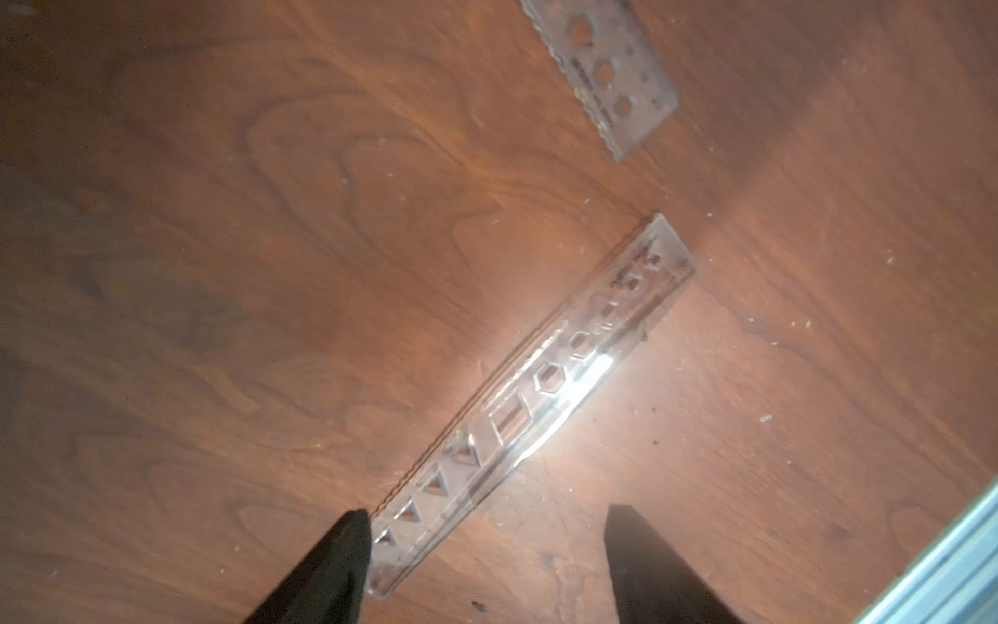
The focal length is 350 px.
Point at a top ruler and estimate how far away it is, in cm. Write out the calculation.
Position in the image: (594, 37)
Edges: (568, 81), (645, 34)
Size in pixels = sqrt((645 - 568)^2 + (81 - 34)^2) = 90 px
Actual size: about 3.2 cm
Distance from the camera = focal length * actual size / size in pixels = 350 * 3.2 / 90 = 12.4 cm
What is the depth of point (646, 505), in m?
0.182
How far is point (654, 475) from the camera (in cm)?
17.8
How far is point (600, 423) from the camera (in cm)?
16.7
